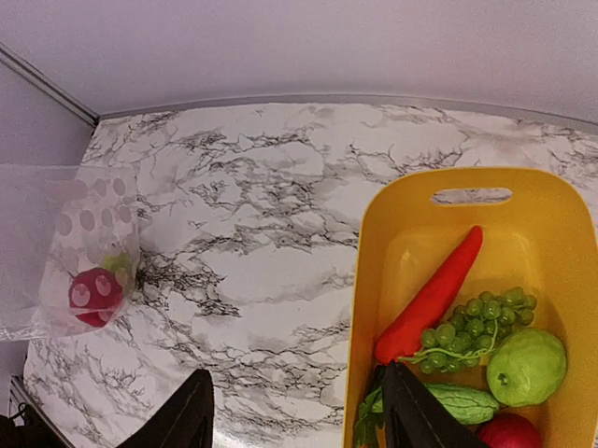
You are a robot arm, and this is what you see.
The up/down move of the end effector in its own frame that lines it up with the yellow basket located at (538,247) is 58 mm down.
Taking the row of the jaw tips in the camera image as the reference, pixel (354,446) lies below it.
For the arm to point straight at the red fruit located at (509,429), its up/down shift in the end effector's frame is 174 mm down.
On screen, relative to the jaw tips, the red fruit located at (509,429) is lower.
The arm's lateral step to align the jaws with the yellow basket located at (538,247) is 266 mm right.
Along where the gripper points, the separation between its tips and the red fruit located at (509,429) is 38 mm.
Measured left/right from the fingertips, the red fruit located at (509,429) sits 199 mm right.
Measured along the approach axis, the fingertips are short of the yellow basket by 173 mm.
